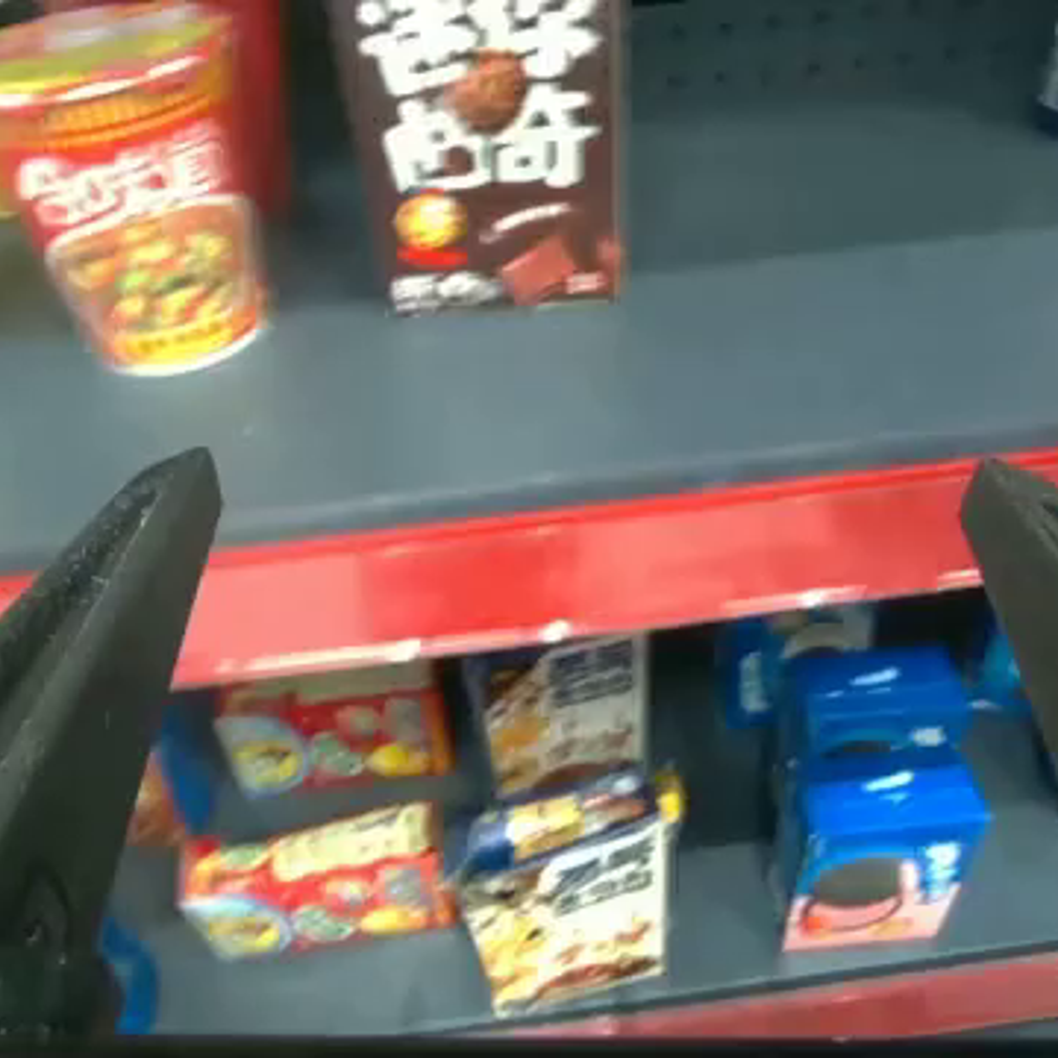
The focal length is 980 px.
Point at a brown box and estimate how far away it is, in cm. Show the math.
Pixel: (477, 77)
Edge pixels: (360, 157), (618, 157)
Span in pixels = 618 - 360 = 258 px
True span ~ 8.7 cm
Depth = focal length * true span / span in pixels = 980 * 8.7 / 258 = 33.0 cm
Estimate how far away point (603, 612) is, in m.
0.30
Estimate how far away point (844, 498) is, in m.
0.29
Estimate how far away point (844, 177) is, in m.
0.43
